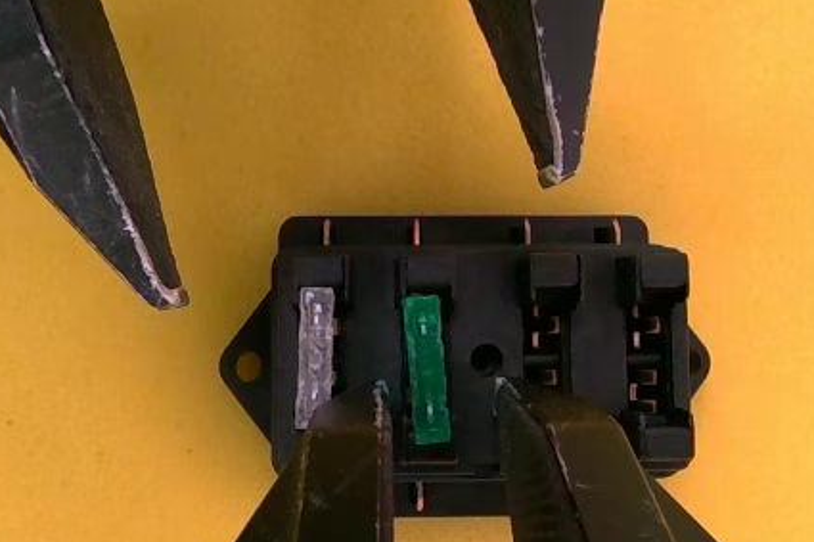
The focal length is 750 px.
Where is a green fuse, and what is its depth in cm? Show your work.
Position in the image: (422, 309)
Edge pixels: (420, 296), (433, 443)
Span in pixels = √((433 − 420)² + (443 − 296)²) = 148 px
Real span ≈ 2.2 cm
Distance from the camera = focal length × real span / span in pixels = 750 × 2.2 / 148 = 11.1 cm
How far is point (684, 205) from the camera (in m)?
0.14
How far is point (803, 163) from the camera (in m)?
0.14
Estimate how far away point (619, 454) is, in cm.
7.4
